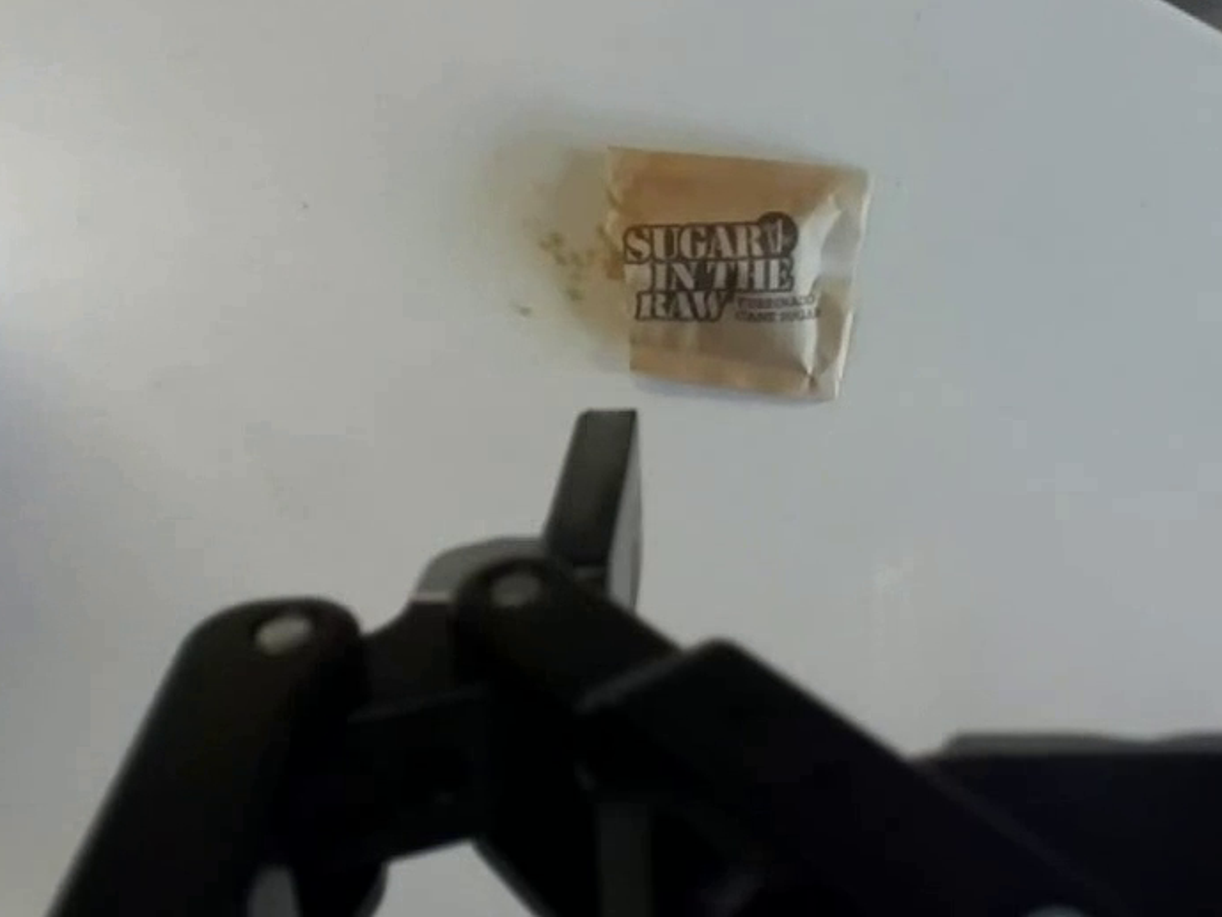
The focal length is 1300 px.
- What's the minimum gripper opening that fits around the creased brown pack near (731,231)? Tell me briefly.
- 50 mm or so.
